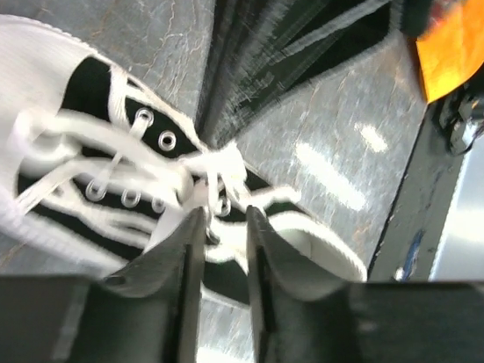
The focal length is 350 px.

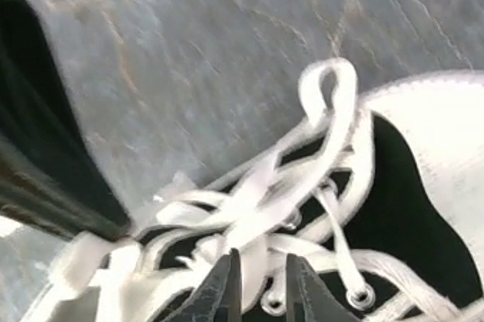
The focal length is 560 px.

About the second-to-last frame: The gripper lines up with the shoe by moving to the left.
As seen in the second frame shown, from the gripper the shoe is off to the right.
